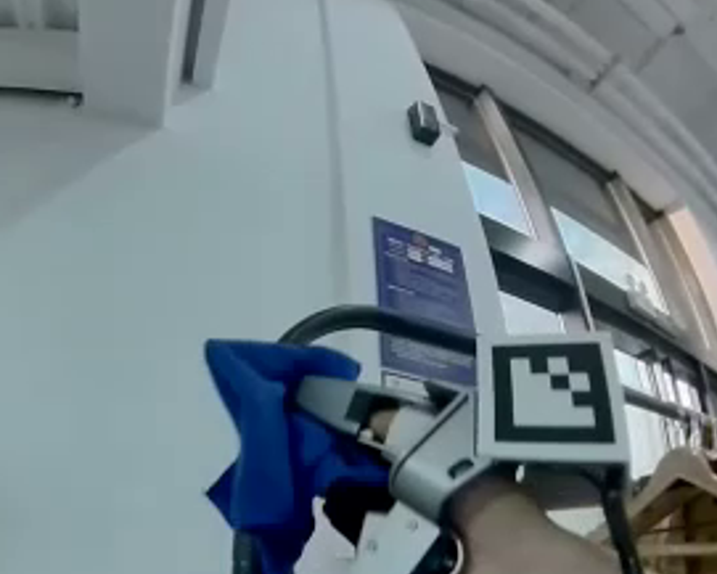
Tell me the distance from the viewpoint to point (125,321). Report lengths in centimetres. Round it. -> Depth: 68 centimeters.
Which one is closer up, point (318,133) or the point at (263,440)? -> The closer one is the point at (263,440).
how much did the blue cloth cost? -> Can't tell the cloth's price from a photo.
Between the point at (263,440) and point (170,207), how far is it? Report lengths in centimetres. Round it. -> ~81 centimeters
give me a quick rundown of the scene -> A gripper with a black and white square marker on it is at the lower right, next to a blue cloth and a dark curved bar. Behind it is a white wall with a poster and a small dark device, with tall windows along the right side. Part of a wooden hanger shows at the lower right edge.
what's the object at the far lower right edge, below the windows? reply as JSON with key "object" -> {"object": "wooden clothes hanger"}
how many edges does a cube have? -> A cube has 12 edges.
Report the depth value at point (429,236). Report lengths in centimetres. Round it. -> About 122 centimeters from the camera.
